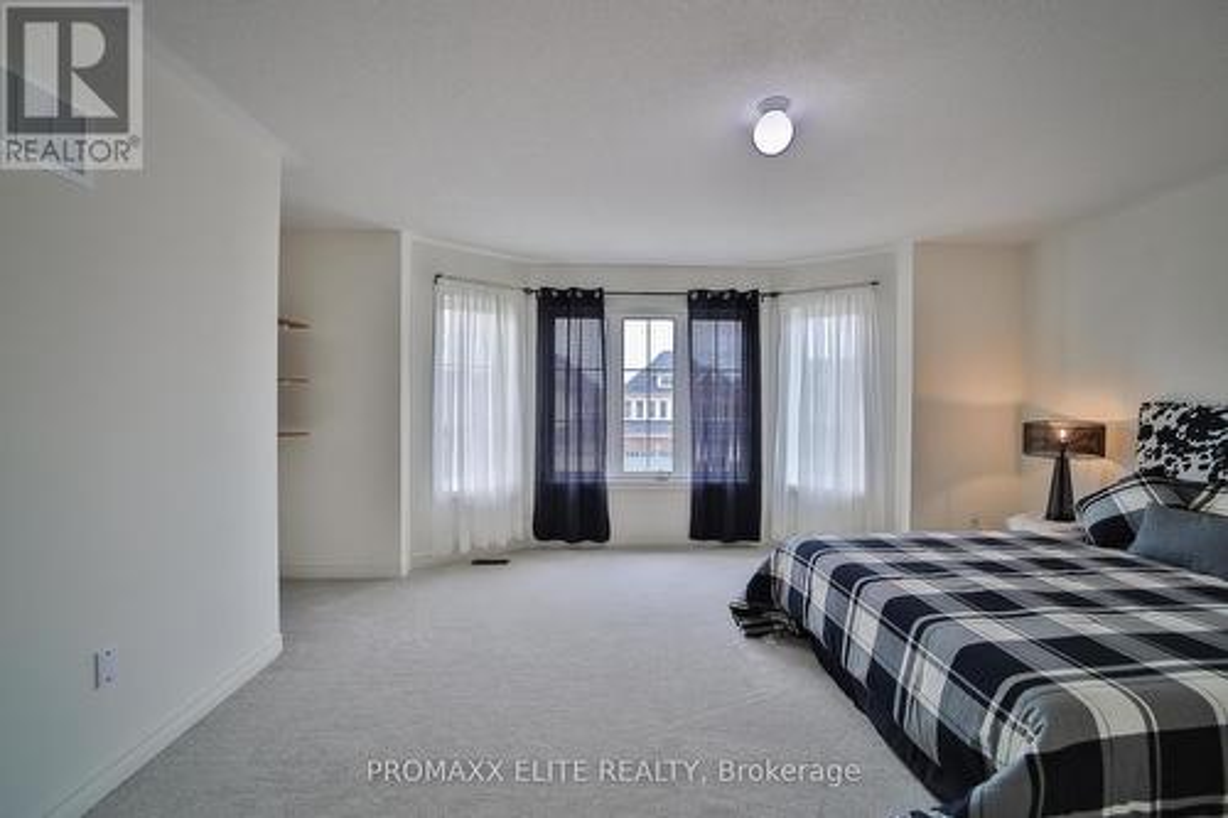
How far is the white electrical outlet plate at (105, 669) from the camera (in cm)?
187.5
